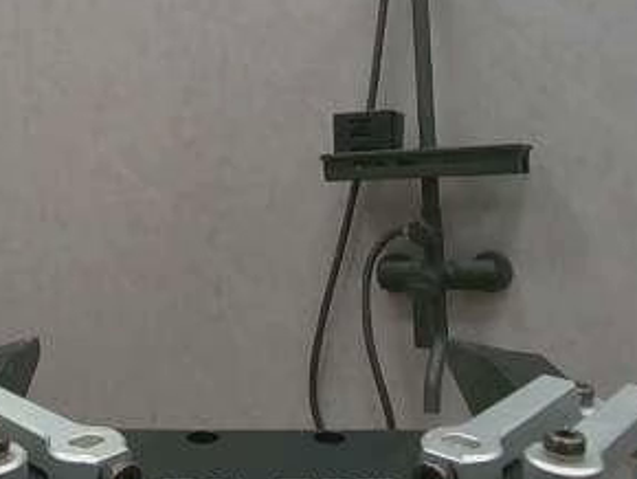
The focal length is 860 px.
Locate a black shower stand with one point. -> x=425, y=67
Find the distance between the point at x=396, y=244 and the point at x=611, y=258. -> Roughly 0.30 meters
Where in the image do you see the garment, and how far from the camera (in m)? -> Can't see any garment
